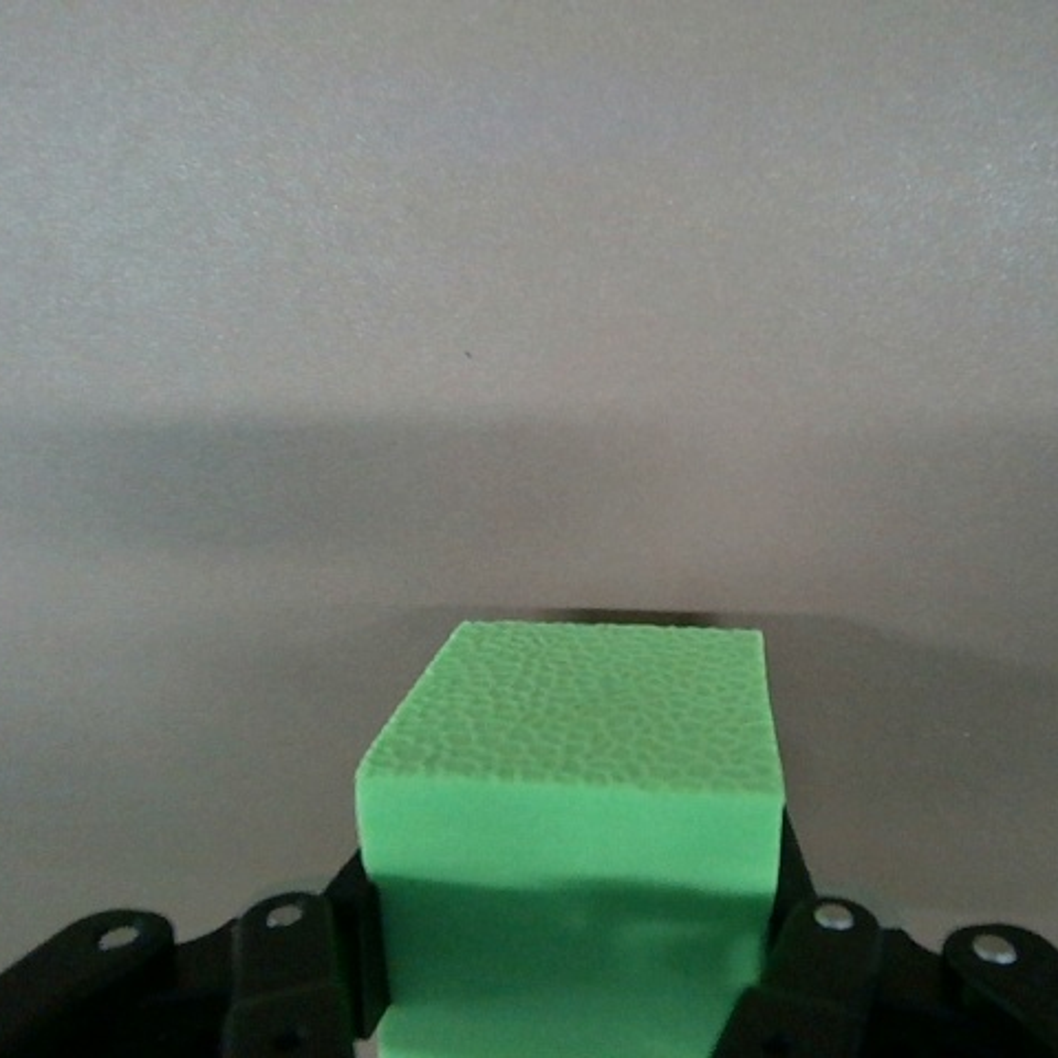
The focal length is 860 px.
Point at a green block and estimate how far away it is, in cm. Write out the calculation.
Pixel: (571, 787)
Endpoints: (362, 839), (779, 839)
Size in the image = 779 - 362 = 417 px
Physical size ≈ 5.7 cm
Depth = focal length · physical size / size in the image = 860 · 5.7 / 417 = 11.8 cm
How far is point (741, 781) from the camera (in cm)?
11.5
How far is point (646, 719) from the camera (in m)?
0.130
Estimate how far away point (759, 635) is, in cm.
16.2
